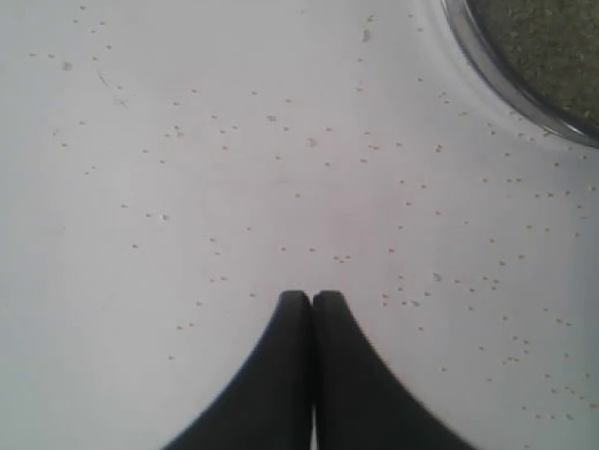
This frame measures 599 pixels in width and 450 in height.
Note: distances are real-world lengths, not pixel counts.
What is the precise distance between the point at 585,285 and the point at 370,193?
4.56 inches

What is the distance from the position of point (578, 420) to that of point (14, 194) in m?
0.303

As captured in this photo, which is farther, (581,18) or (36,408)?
(36,408)

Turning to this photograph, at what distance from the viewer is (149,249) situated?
0.287m

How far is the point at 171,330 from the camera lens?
0.291 metres

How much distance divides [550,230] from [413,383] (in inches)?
4.04

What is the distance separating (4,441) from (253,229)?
0.165 m

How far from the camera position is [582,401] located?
0.290m

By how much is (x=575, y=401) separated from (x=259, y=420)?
26.7 centimetres

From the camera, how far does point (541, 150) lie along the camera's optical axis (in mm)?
280

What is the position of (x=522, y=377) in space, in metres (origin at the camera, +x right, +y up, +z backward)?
(0.111, -0.075, -0.290)

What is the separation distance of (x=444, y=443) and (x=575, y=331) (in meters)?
0.251

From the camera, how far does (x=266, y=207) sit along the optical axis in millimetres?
284

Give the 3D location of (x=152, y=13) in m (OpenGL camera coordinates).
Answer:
(-0.073, 0.105, -0.276)

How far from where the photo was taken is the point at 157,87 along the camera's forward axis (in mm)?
279

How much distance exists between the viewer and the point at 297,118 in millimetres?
280

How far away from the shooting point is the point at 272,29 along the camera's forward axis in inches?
10.87

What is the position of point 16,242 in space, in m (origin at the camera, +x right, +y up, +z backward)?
(-0.141, -0.009, -0.287)

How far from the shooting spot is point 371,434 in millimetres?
70
